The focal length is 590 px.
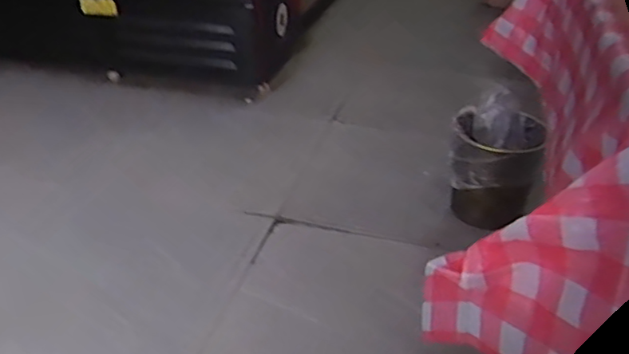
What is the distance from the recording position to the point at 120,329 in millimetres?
1252

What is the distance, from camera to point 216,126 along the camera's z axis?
2058mm

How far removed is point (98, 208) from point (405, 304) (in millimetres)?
821

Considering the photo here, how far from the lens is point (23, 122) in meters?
1.75

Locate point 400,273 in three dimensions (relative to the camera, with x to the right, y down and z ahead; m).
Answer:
(0.207, 0.232, 1.433)

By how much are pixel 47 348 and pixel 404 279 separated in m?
0.80

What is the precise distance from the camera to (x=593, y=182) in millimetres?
502

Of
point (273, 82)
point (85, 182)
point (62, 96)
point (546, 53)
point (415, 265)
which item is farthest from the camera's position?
point (273, 82)

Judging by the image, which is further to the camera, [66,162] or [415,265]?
[66,162]

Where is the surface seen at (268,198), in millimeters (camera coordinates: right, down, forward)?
(-156, 72, 2021)

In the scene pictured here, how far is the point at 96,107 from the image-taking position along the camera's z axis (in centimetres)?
192.3

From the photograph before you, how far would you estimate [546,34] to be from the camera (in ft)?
3.60

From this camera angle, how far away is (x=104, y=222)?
150.8 cm

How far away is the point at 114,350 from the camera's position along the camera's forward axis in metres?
1.21

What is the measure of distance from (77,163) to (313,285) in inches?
32.14

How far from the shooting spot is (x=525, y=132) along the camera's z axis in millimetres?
1676

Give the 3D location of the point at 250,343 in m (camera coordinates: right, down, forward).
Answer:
(-0.130, 0.336, 1.200)

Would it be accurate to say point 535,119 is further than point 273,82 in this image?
No

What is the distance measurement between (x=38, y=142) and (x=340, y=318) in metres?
1.05

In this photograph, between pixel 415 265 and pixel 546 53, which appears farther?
pixel 415 265

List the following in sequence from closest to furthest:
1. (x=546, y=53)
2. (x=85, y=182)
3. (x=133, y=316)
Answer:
(x=546, y=53) < (x=133, y=316) < (x=85, y=182)

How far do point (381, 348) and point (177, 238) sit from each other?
573mm

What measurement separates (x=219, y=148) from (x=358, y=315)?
3.030ft
